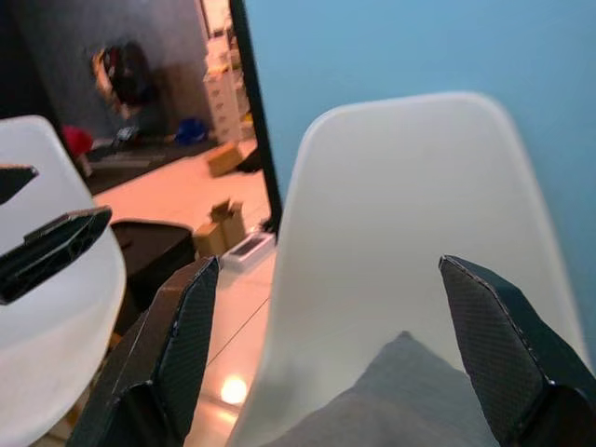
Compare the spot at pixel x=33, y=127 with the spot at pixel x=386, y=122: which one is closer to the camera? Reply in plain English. Looking at the spot at pixel x=33, y=127 and the spot at pixel x=386, y=122, what sits nearer the lens is the spot at pixel x=386, y=122.
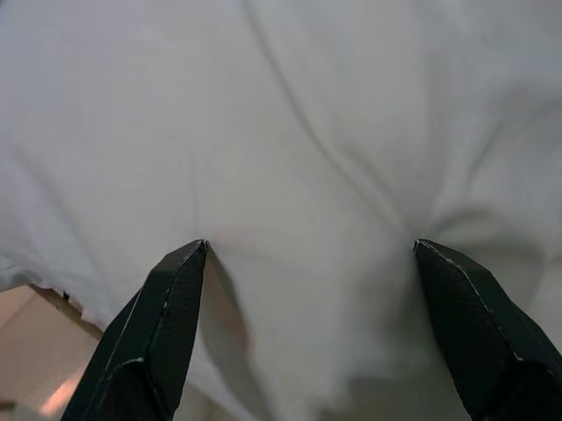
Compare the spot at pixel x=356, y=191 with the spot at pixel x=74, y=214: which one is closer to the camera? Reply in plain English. Looking at the spot at pixel x=356, y=191 and the spot at pixel x=74, y=214, what sits nearer the lens is the spot at pixel x=356, y=191.
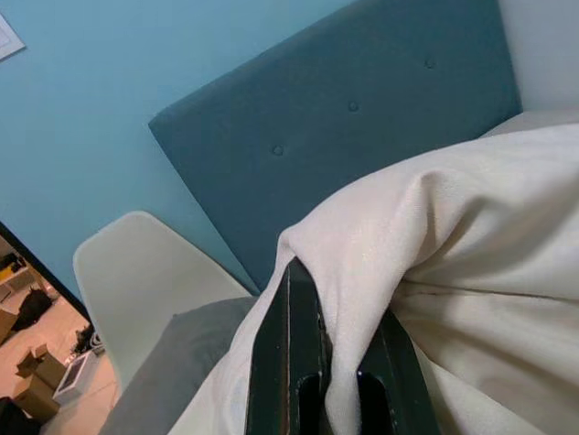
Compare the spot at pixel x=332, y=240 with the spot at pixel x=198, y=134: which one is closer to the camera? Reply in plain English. Looking at the spot at pixel x=332, y=240 and the spot at pixel x=198, y=134, what sits nearer the lens is the spot at pixel x=332, y=240.
